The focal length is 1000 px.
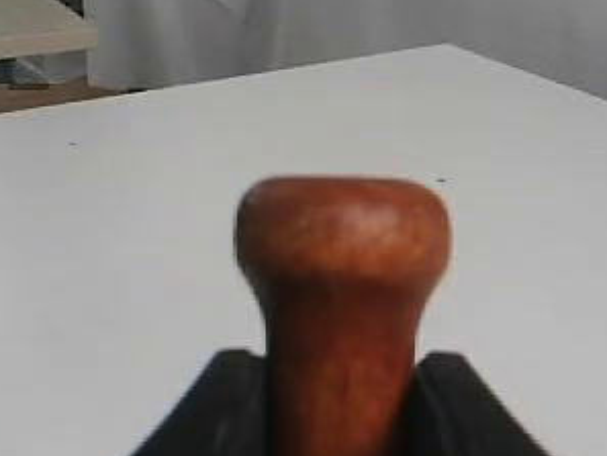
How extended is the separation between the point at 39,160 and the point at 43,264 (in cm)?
19.2

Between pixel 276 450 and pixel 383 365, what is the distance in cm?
2.0

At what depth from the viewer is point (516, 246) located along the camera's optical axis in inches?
22.10

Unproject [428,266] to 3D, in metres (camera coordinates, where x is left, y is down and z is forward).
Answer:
(-0.013, 0.004, 0.107)

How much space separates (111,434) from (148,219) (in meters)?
0.230

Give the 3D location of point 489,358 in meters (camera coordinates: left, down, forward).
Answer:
(-0.084, 0.059, 0.453)

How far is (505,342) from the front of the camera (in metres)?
0.465

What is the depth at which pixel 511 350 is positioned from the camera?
45.9cm

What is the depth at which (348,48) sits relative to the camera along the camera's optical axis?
148.0 cm

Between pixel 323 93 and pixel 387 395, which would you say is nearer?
pixel 387 395

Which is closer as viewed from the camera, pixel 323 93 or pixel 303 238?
pixel 303 238

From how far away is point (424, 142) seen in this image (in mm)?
736

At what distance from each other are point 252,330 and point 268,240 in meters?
0.392

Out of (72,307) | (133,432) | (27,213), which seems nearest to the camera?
(133,432)

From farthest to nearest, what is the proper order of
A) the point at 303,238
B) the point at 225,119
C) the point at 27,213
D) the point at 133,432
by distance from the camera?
the point at 225,119, the point at 27,213, the point at 133,432, the point at 303,238

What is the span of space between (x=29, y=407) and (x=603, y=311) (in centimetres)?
27.0

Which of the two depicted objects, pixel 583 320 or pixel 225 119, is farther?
pixel 225 119

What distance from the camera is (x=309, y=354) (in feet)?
0.353

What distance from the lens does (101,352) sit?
1.586 ft

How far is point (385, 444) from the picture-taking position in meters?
0.092

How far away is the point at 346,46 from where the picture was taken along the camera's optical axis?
148.6cm

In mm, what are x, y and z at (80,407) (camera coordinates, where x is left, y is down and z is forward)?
(96, 77, 440)
